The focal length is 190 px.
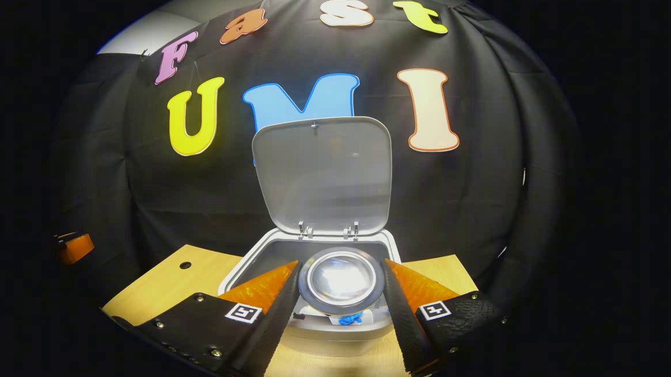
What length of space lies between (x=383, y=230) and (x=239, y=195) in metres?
0.464

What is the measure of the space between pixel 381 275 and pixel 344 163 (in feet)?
0.557

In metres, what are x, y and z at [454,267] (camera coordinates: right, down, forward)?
(0.395, 0.303, 0.468)

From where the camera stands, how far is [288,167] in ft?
0.820

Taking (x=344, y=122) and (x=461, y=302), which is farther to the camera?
(x=344, y=122)

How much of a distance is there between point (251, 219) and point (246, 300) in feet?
1.754

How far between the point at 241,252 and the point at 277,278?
62.1cm

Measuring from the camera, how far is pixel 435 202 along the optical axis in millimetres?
506

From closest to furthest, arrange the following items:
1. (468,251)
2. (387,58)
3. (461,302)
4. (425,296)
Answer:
(461,302), (425,296), (387,58), (468,251)

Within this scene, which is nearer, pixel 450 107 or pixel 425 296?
pixel 425 296

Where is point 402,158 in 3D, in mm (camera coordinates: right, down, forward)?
(185, -93, 479)

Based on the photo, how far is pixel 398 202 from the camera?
51.6 cm

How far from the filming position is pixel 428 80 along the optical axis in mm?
399

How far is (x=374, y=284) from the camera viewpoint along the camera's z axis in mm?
105

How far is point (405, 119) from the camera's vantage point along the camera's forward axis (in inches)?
17.54

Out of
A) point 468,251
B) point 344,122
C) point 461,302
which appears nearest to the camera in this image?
point 461,302

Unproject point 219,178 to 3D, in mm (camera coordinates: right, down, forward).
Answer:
(-383, -37, 521)

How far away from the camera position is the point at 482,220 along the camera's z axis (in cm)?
49.6

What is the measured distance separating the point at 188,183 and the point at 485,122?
1050 millimetres

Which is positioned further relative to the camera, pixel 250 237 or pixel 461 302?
pixel 250 237

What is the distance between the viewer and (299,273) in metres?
0.121

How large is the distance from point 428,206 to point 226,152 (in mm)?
656

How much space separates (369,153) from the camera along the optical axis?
0.236 m
